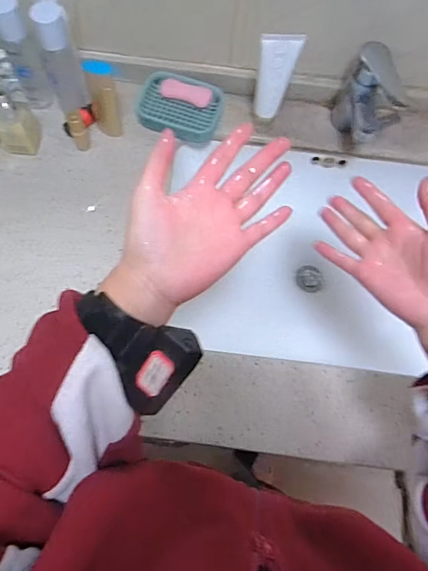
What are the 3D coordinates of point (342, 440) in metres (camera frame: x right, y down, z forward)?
(0.166, 0.201, 0.569)

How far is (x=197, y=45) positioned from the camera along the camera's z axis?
71.4cm

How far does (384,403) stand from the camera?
58.5 cm

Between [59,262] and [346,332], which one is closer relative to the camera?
[59,262]

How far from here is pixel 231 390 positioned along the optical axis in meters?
0.58

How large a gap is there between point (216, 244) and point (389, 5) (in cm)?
63.9

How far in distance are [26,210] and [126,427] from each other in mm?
494

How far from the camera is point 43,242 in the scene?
639mm

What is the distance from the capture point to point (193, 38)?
2.321 feet

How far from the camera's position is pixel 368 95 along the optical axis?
656 mm

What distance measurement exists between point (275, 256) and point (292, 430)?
36.8cm

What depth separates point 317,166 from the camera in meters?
0.80

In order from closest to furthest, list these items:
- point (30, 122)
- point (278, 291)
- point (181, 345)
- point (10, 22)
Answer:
point (181, 345)
point (10, 22)
point (30, 122)
point (278, 291)

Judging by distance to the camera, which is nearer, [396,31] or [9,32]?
[9,32]

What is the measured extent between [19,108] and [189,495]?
1.992 ft

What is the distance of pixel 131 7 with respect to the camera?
668mm

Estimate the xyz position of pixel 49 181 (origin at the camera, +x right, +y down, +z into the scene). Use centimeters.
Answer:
(-27.0, -17.0, 68.3)

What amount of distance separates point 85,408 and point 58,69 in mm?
600

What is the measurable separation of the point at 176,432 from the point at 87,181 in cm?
41.4

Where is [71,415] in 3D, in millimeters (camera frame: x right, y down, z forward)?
(-92, 84, 273)

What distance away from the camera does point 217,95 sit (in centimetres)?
72.9

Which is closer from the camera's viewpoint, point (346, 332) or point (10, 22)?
point (10, 22)

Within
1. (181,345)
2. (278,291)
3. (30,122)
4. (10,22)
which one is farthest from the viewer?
(278,291)
